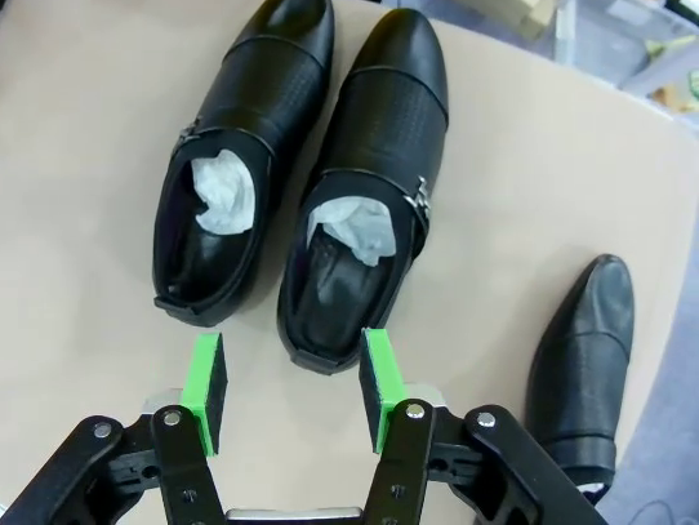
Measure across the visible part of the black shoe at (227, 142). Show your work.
Actual span ≈ 7.1 cm
Endpoints: (189, 127), (291, 168)
Span in the image = sqrt((291 - 189)^2 + (168 - 127)^2) = 110 px
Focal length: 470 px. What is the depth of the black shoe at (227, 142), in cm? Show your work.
Distance from the camera = focal length * actual span / span in the image = 470 * 7.1 / 110 = 30.3 cm
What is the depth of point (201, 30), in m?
0.379
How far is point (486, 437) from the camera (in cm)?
8.8
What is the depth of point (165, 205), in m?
0.300
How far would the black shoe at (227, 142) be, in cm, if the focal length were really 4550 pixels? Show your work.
Distance from the camera = focal length * actual span / span in the image = 4550 * 7.1 / 110 = 293.7 cm
